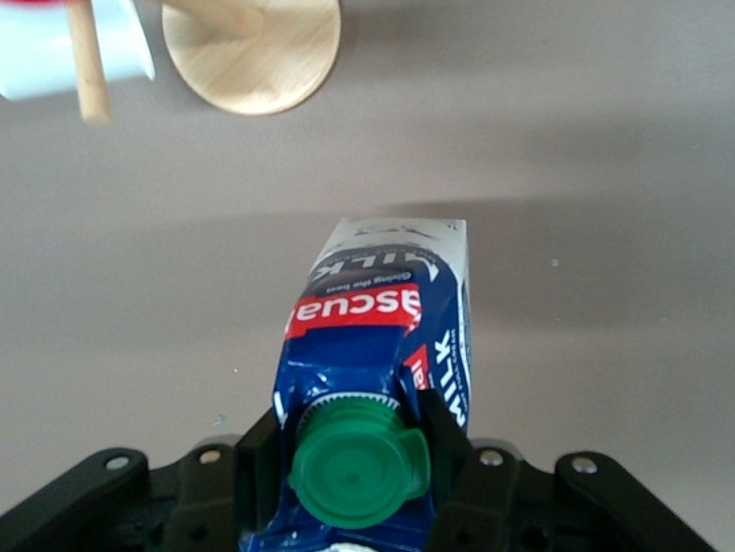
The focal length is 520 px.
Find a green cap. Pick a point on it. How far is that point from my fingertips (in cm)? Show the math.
Where the fingertips would meet: at (362, 432), depth ≈ 16.4 cm
Green cap: at (359, 464), depth ≈ 12.6 cm
Forward = object depth - fingertip depth = 12.6 - 16.4 = -3.8 cm
Right of the fingertips ≈ 0.2 cm
Down from the fingertips ≈ -0.7 cm
Total distance = sqrt(forward^2 + right^2 + down^2) = sqrt((-3.8)^2 + 0.2^2 + (-0.7)^2) = 3.9 cm
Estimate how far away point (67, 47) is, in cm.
22.4
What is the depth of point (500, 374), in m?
0.426
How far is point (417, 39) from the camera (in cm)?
36.7
